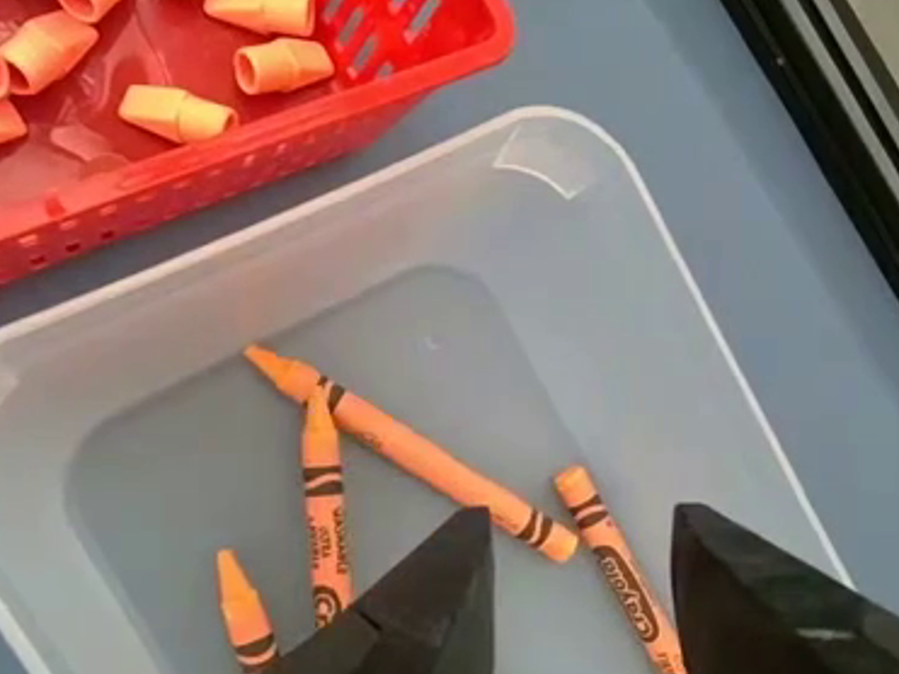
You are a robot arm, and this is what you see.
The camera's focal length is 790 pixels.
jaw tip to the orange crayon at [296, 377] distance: 9.4 centimeters
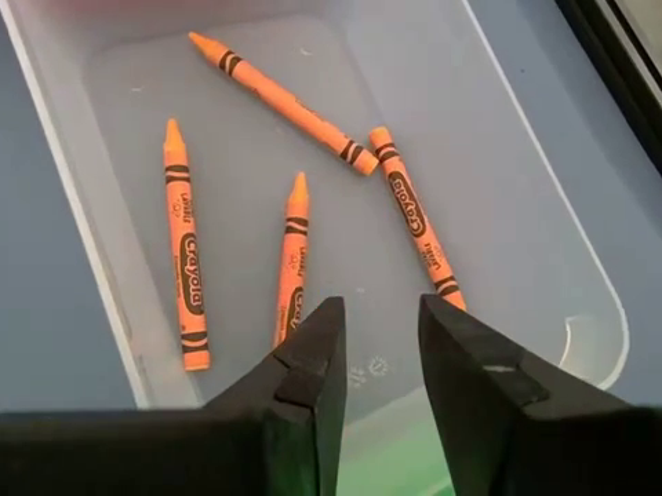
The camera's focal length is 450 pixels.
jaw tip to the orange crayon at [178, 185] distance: 9.6 centimeters
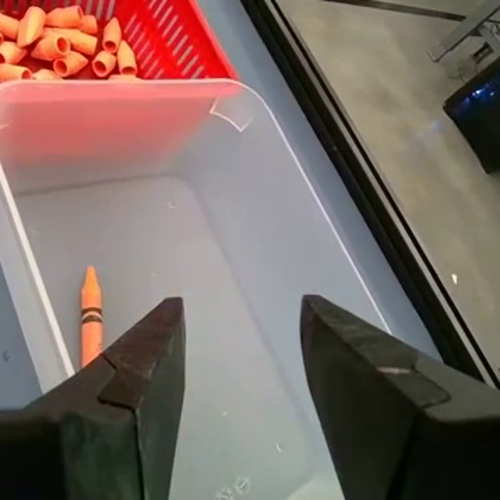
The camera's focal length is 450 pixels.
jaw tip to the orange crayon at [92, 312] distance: 9.7 centimeters
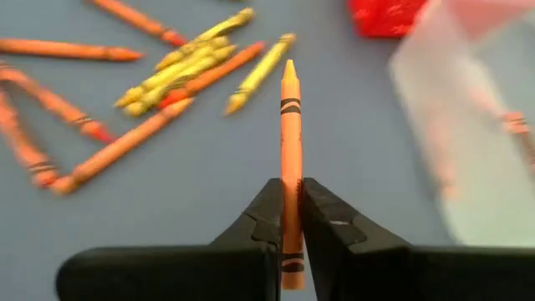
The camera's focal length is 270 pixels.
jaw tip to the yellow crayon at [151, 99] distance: 12.2 centimeters
